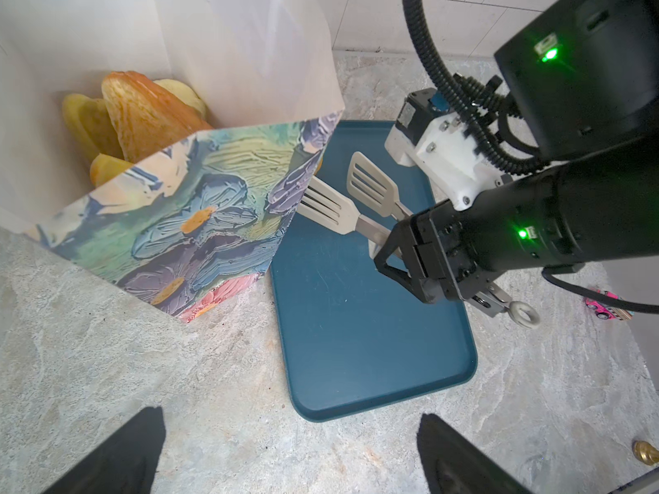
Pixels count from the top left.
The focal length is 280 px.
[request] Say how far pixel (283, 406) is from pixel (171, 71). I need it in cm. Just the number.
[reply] 35.4
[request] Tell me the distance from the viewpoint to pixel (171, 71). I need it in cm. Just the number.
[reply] 25.8
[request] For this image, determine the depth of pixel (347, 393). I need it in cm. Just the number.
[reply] 34.1
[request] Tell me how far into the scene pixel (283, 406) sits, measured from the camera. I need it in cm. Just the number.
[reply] 31.5
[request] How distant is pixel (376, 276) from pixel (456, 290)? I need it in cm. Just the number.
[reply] 19.0
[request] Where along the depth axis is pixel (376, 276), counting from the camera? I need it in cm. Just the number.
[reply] 39.7
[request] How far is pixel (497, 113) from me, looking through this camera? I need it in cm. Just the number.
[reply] 20.5
